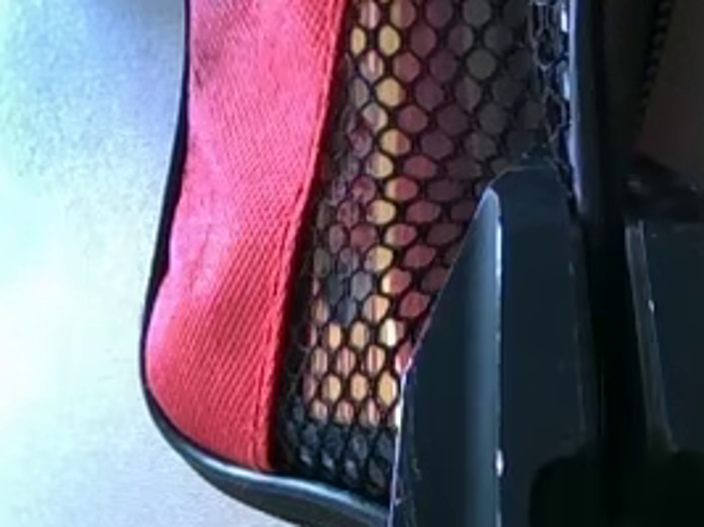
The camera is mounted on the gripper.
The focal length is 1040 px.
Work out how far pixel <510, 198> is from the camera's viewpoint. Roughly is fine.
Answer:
10 cm.
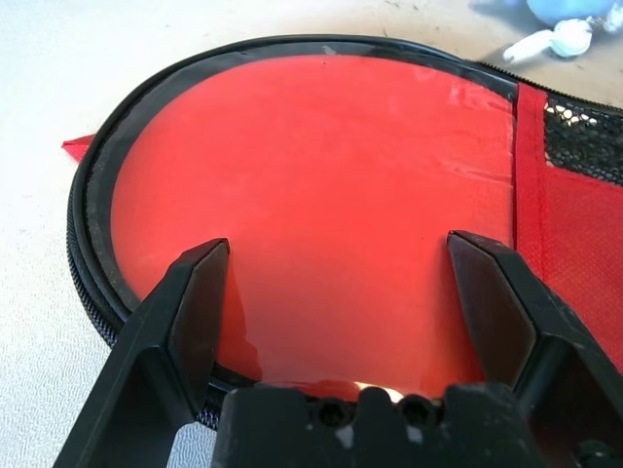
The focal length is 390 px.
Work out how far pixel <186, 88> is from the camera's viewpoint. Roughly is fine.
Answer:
18 cm.
